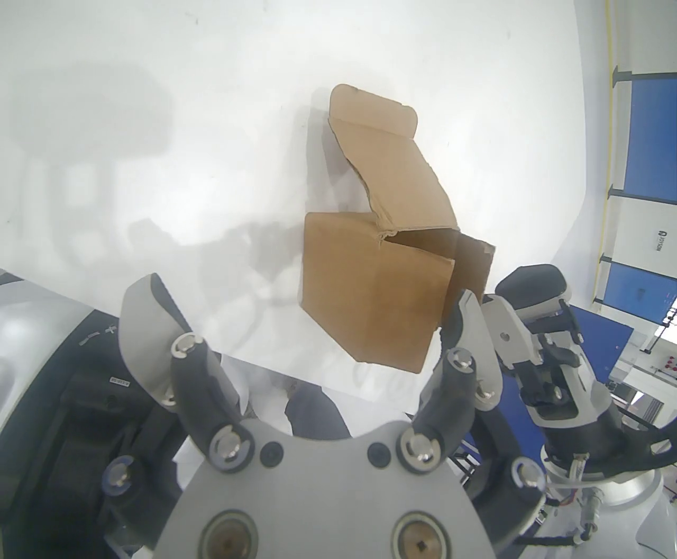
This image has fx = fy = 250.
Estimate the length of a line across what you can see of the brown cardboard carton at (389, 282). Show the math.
Actual size ~ 15.9 cm
Edge pixels: (373, 363), (417, 147)
Size in pixels = sqrt((417 - 373)**2 + (363 - 147)**2) = 220 px
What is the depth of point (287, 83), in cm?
15.6
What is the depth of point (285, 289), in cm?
21.0
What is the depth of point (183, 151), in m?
0.141
